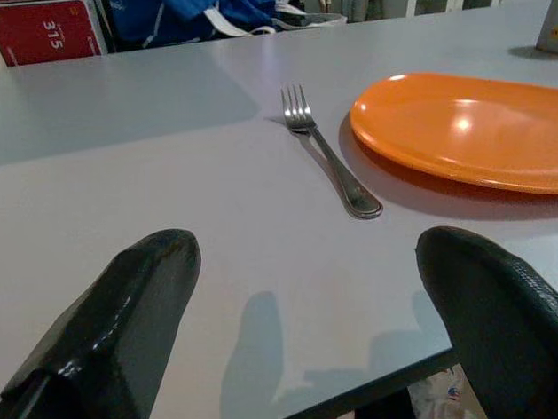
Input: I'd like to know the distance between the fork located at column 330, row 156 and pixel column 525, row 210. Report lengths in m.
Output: 0.125 meters
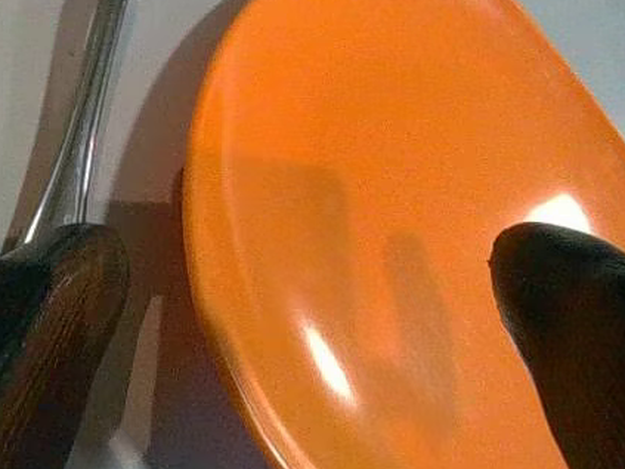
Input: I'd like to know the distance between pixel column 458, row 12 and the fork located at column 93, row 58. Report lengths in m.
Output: 0.146 meters
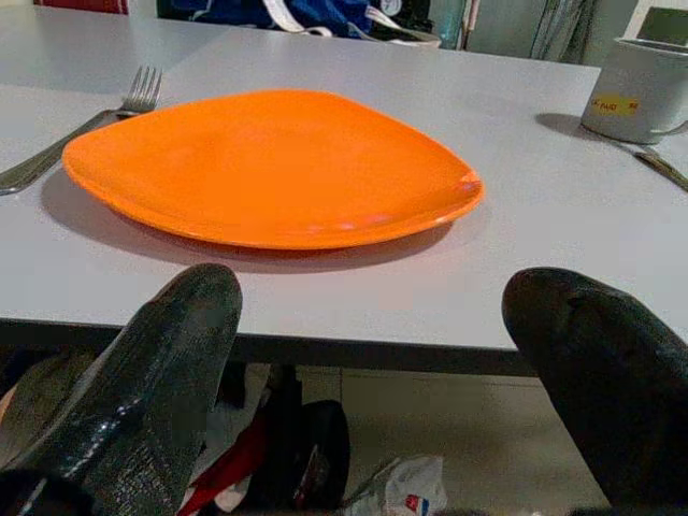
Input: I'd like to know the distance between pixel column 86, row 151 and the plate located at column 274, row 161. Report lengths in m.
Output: 0.107 meters
